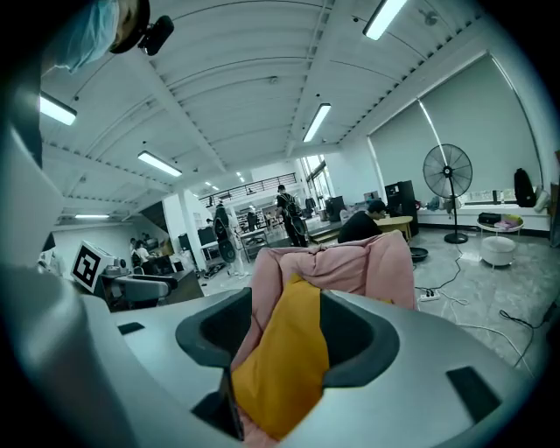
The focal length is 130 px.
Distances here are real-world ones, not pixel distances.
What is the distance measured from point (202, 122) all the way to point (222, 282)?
3.13m

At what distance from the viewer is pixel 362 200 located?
3821mm

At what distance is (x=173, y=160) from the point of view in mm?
2312

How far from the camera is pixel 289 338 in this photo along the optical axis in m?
0.32

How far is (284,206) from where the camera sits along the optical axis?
295.2 centimetres

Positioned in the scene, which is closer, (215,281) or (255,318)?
(255,318)

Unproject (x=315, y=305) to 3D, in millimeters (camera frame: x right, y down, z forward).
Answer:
(95, 235, 340)

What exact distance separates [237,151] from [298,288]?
140.83 inches

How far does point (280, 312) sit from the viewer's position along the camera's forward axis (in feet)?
1.29

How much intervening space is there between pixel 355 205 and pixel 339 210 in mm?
770

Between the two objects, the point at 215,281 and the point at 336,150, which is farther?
the point at 336,150

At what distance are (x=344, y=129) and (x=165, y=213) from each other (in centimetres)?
598.1

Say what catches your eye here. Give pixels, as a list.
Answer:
- pillow (285, 364)

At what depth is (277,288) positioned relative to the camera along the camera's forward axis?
56.4 centimetres

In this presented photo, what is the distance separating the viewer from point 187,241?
363.0cm

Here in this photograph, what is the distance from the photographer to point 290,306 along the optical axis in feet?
1.27

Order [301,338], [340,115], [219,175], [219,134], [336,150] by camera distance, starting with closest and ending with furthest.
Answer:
[301,338] → [219,134] → [340,115] → [219,175] → [336,150]

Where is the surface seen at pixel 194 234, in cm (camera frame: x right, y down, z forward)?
(-263.7, 30.8, 351.5)
